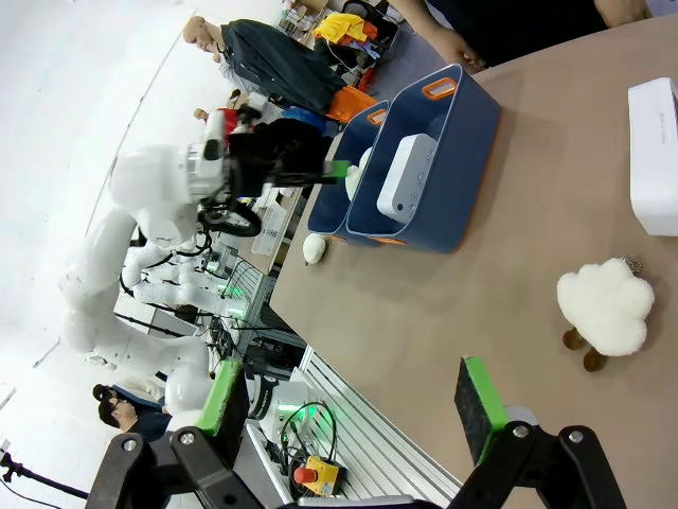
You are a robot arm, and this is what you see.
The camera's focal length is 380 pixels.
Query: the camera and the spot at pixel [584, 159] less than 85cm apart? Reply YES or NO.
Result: YES
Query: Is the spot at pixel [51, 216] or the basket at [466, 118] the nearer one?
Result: the basket at [466, 118]
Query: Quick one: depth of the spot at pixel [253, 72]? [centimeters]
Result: 185cm
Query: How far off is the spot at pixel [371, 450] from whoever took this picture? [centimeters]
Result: 74cm
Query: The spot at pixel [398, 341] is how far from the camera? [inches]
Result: 22in
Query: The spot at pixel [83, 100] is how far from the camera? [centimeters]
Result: 350cm
